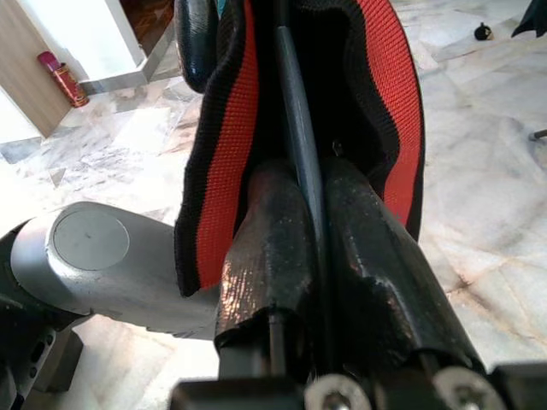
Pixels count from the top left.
Which of these is closer to the viewer: the point at [165, 356] or the point at [42, 346]? Use a full sentence.
Answer:
Measured from the camera, the closer of the point at [165, 356] and the point at [42, 346] is the point at [42, 346].
depth from camera for the point at [546, 242]
I need it in centimeters. Use a full sentence.
Answer:
The distance from the camera to the point at [546, 242] is 85.9 centimeters.
What's the range from the camera to the point at [79, 248], in centimeters? Use a full sentence.
Answer:
Relative to the camera, the point at [79, 248] sits at a depth of 24.1 centimeters.
Could you estimate how far the point at [126, 266] is from the camera, in centimeters? Use a full sentence.
Answer:
The estimated depth of the point at [126, 266] from the camera is 24.8 centimeters.
Out of the point at [246, 88] and the point at [108, 355], which one is the farther away? Use a full sentence.
Answer:
Out of the point at [246, 88] and the point at [108, 355], the one further from the camera is the point at [108, 355].
What's the as-the-crow-flies distance from the point at [246, 88] to the point at [165, 356], in centimeters? Reply in plain English.
Answer:
Straight-line distance, the point at [246, 88] to the point at [165, 356]: 95.4 centimeters.
